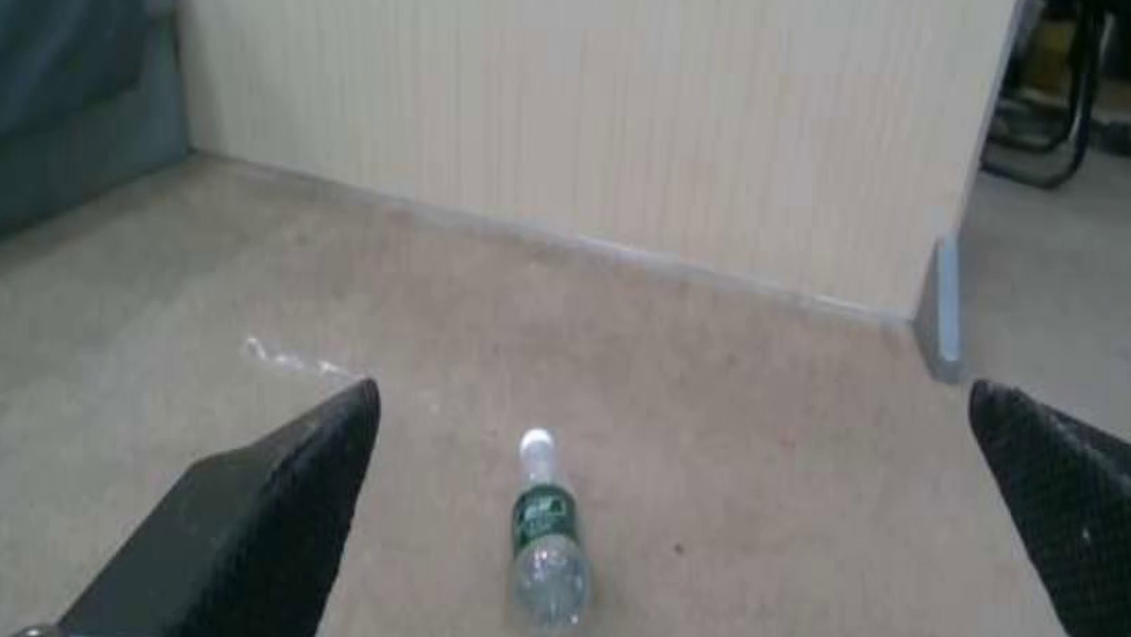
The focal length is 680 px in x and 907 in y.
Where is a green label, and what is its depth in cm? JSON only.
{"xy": [546, 509], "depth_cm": 51.5}
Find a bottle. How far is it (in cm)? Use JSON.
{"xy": [551, 568], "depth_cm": 49.1}
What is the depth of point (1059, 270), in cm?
138.0
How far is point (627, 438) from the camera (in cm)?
72.8
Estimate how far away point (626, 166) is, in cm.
107.3
